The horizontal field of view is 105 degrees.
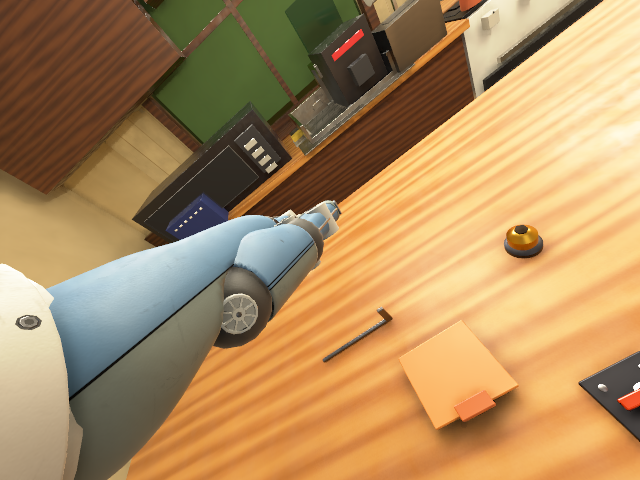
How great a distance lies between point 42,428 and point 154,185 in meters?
2.693

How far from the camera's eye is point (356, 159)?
1504mm

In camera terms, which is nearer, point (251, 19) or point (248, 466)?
point (248, 466)

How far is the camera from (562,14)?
4.321 ft

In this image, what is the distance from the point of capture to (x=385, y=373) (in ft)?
1.509

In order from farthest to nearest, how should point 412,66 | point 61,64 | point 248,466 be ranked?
point 61,64 > point 412,66 > point 248,466

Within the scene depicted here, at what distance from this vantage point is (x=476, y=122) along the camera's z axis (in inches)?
28.60

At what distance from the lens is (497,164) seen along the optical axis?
0.595m

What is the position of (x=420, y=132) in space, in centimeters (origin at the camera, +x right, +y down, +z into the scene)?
(62.1, -66.4, 151.2)

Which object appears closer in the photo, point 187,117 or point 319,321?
point 319,321

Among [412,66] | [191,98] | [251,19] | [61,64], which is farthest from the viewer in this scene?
[191,98]

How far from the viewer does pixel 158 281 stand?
82 mm

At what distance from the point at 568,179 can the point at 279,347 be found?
73.6 cm

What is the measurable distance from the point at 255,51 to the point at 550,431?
2260mm

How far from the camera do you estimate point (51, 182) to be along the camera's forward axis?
65.91 inches

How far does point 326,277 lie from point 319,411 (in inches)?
12.49

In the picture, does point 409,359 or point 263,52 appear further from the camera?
point 263,52

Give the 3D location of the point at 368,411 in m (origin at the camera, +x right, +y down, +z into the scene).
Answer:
(0.087, 0.308, 0.439)

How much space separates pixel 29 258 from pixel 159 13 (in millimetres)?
1745

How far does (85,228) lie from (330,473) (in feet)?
8.340

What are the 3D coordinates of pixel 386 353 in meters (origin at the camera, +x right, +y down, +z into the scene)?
(0.131, 0.223, 0.481)

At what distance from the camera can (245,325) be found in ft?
0.348

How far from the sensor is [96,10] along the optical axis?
4.262ft
